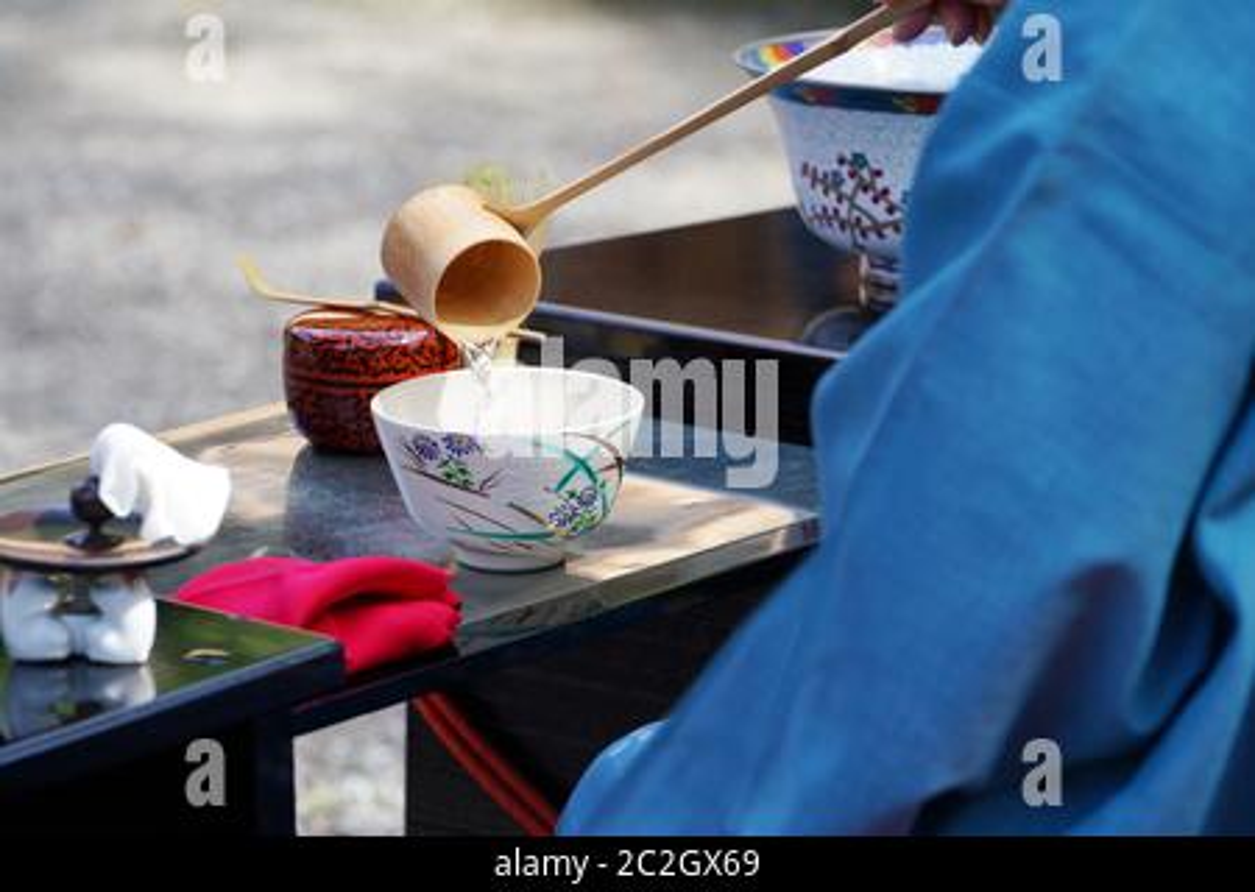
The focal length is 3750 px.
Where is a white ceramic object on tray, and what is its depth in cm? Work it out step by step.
Position in the image: (860, 137)
Opposite edges: (865, 43), (865, 302)
Size in the image = 302 − 43 = 259 px
Real size ≈ 15.0 cm
Depth = focal length × real size / size in the image = 3750 × 15.0 / 259 = 217.2 cm
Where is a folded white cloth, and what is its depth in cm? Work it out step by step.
Position in the image: (160, 486)
Opposite edges: (93, 444), (221, 522)
Size in the image = √((221 − 93)² + (522 − 444)²) = 150 px
Real size ≈ 6.5 cm
Depth = focal length × real size / size in the image = 3750 × 6.5 / 150 = 162.5 cm
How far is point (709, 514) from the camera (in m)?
1.912
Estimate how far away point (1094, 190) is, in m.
1.405
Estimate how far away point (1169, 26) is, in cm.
142.0
